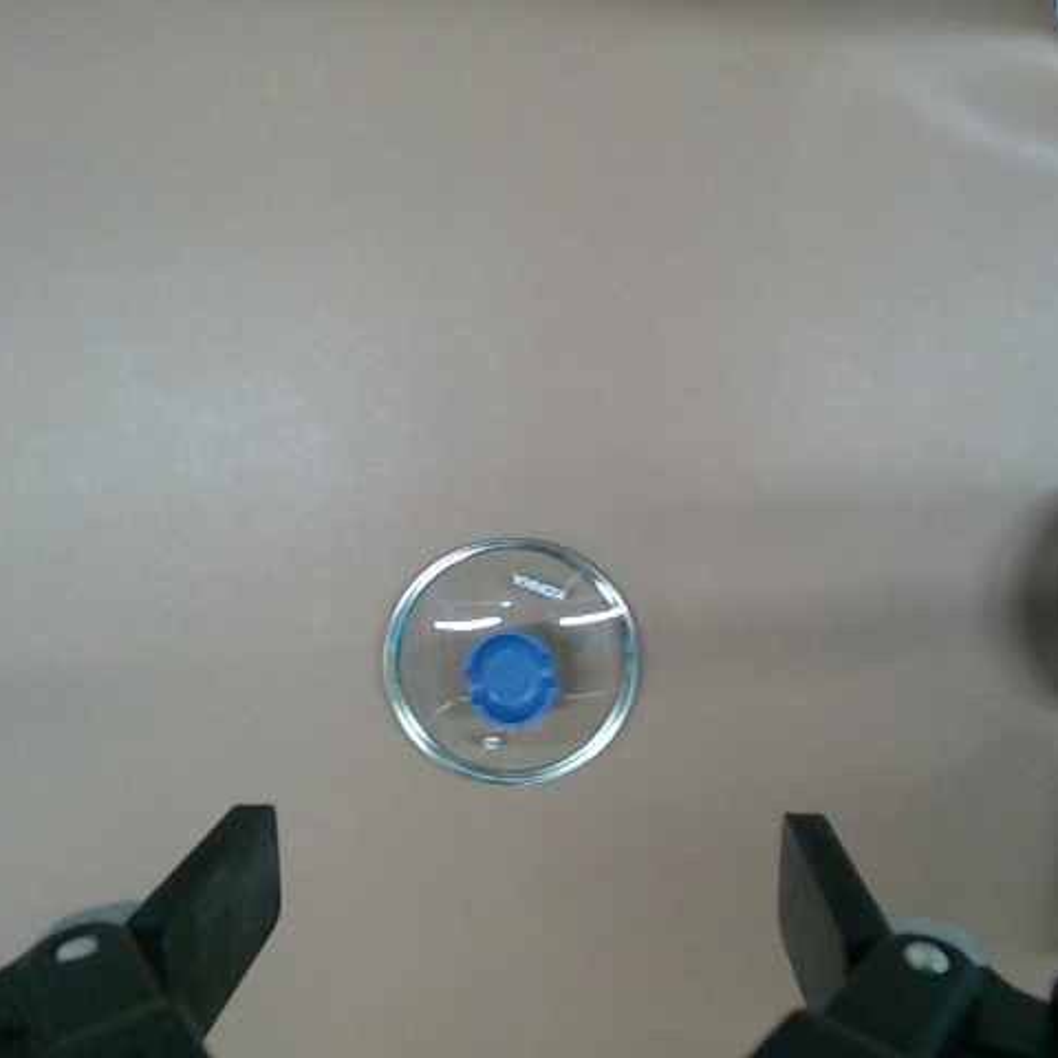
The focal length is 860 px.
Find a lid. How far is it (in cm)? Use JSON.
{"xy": [510, 662], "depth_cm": 53.9}
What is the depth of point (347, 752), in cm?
59.1
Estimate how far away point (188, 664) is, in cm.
58.0
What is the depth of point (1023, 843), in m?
0.623
